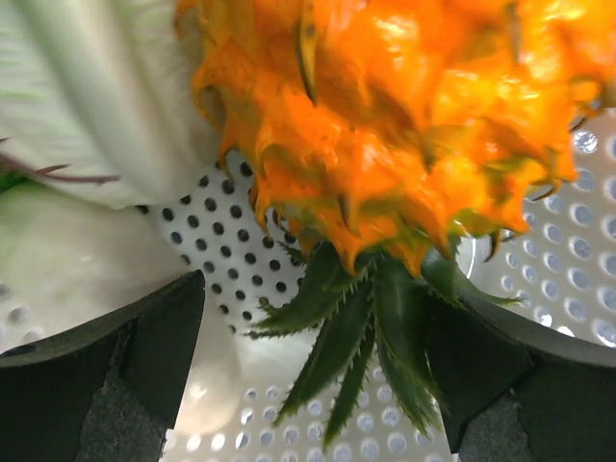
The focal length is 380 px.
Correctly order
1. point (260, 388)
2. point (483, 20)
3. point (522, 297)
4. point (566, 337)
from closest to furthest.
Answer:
1. point (483, 20)
2. point (566, 337)
3. point (522, 297)
4. point (260, 388)

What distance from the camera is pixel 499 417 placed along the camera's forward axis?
8.3 cm

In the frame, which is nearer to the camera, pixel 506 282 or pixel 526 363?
pixel 526 363

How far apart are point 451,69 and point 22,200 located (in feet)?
0.47

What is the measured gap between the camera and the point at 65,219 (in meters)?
0.13

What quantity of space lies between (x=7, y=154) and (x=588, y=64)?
0.434 ft

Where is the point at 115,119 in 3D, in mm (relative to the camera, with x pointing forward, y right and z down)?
(95, -50, -29)

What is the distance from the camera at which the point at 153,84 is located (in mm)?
93

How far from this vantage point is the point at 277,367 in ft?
0.64

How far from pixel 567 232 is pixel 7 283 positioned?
197 millimetres

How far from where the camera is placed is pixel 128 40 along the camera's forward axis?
0.278ft

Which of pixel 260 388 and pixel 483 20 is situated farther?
pixel 260 388

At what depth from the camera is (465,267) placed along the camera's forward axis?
0.18 m

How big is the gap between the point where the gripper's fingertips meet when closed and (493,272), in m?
0.08

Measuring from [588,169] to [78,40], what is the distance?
0.14 m

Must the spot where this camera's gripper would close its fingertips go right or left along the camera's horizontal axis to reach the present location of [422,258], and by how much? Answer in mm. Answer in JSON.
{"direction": "right", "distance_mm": 26}

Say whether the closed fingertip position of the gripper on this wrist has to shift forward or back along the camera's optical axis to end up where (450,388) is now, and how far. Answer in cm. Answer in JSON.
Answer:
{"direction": "back", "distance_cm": 3.8}

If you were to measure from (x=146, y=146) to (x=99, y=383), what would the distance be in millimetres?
60

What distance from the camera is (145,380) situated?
0.320ft

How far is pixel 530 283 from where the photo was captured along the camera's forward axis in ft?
0.48

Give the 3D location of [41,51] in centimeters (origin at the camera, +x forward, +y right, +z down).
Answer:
(8.6, -6.3, -4.2)

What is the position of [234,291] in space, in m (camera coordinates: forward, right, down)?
(0.187, -0.039, 0.029)

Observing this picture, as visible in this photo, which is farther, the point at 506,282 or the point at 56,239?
the point at 506,282

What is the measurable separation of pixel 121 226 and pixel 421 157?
117mm

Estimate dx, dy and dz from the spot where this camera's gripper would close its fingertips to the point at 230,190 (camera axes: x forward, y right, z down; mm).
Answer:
(24, -36, -38)

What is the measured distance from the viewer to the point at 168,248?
162 mm

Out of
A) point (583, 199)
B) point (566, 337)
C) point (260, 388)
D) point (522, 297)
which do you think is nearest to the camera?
point (566, 337)
